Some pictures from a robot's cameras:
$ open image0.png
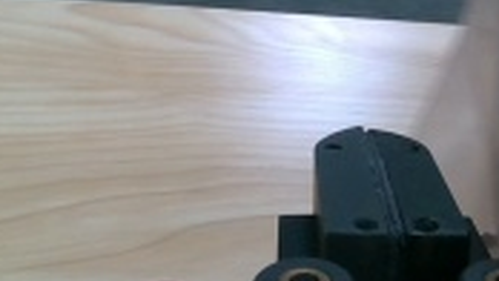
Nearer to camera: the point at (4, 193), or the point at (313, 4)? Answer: point at (4, 193)
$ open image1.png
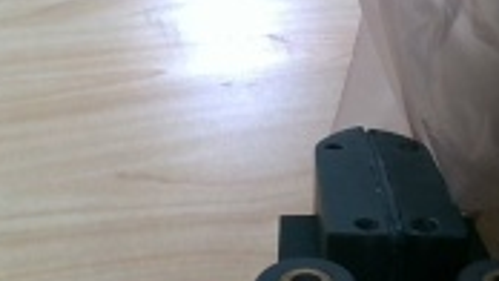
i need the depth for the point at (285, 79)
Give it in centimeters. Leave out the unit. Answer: 28
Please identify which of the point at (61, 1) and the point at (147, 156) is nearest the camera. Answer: point at (147, 156)
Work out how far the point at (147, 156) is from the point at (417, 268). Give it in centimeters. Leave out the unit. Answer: 17
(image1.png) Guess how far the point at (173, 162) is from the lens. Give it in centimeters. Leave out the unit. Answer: 24
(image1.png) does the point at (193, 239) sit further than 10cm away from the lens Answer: Yes.
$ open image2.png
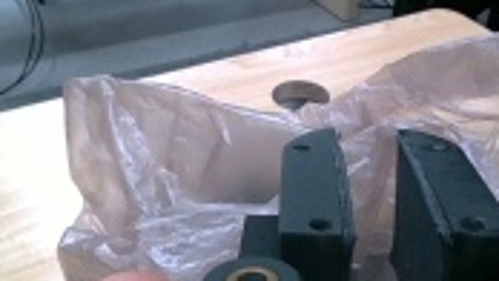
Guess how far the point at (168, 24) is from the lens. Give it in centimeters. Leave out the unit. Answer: 206
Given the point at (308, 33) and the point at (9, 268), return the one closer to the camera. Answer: point at (9, 268)
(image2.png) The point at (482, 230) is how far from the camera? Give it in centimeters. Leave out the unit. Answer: 7
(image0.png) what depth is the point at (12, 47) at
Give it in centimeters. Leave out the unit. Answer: 27
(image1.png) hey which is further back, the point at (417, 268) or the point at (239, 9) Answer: point at (239, 9)
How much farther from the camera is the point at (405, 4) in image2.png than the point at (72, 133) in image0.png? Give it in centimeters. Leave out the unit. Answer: 116
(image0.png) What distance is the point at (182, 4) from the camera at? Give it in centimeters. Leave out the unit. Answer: 138
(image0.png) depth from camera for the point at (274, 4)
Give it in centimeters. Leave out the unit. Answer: 142
